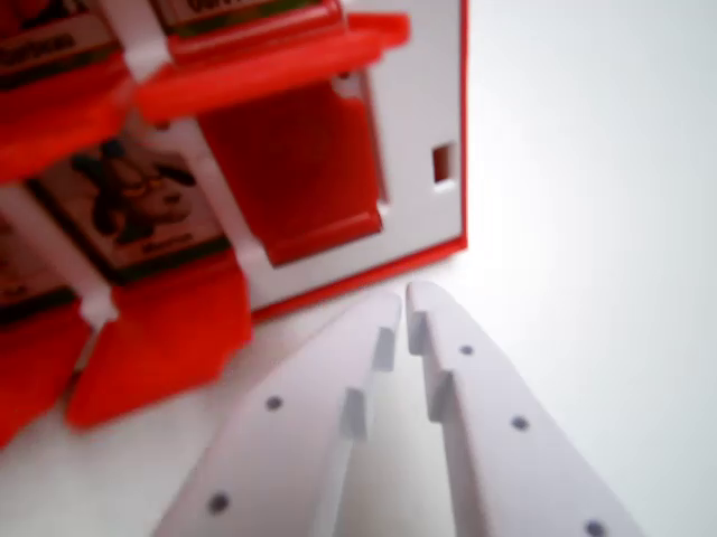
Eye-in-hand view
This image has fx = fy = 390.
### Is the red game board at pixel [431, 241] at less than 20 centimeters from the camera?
yes

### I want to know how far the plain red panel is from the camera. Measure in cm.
That's 7.3 centimeters.

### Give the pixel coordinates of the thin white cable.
There isn't a thin white cable in this view.

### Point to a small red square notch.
[443, 162]

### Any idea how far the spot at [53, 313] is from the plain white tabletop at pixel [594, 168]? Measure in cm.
Looks like 13.9 centimeters.

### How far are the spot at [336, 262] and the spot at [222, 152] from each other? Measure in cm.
Around 3.3 centimeters, point to point.

